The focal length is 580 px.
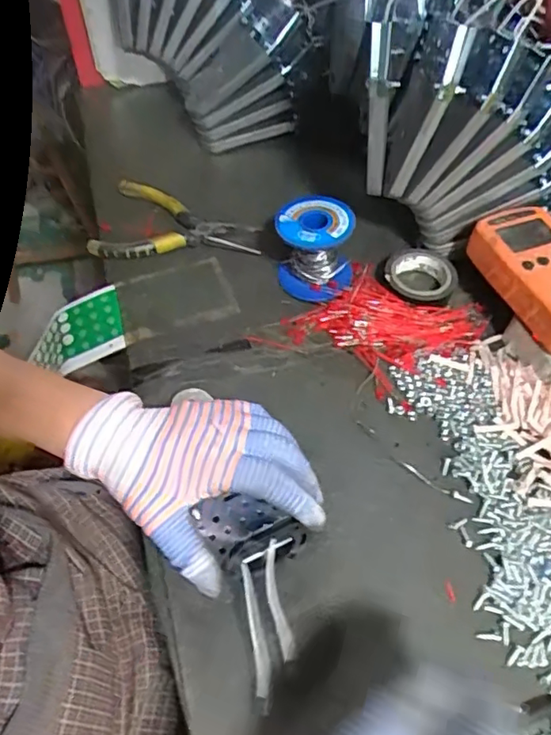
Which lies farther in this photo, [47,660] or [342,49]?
[342,49]

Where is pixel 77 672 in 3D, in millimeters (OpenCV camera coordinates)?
(-128, 196, 371)

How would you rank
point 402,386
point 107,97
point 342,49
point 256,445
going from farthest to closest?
point 107,97 > point 342,49 > point 402,386 > point 256,445

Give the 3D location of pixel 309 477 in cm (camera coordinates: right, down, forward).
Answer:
(2.1, 6.8, 35.8)

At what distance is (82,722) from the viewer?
14.39 inches

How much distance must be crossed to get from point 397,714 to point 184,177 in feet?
1.982

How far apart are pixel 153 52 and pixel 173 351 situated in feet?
1.058

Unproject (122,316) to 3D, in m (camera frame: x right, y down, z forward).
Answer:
(-0.128, -0.043, 0.482)

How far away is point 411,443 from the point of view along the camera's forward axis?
1.383 ft

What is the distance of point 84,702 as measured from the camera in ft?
1.213

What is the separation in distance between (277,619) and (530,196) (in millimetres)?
378

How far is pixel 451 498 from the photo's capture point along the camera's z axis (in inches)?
15.65

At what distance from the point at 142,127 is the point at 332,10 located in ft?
0.889

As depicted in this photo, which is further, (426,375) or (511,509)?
(426,375)

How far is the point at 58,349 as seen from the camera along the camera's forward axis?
488 mm

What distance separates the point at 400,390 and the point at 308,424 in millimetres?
77

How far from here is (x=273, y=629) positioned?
34.1 centimetres

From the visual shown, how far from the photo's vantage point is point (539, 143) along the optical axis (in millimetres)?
438

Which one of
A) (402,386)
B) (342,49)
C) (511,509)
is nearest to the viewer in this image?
(511,509)

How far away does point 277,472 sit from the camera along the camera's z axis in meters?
0.339

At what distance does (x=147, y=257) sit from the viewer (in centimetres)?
51.4

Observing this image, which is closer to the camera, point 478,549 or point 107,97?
point 478,549

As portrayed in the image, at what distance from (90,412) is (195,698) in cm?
18.1
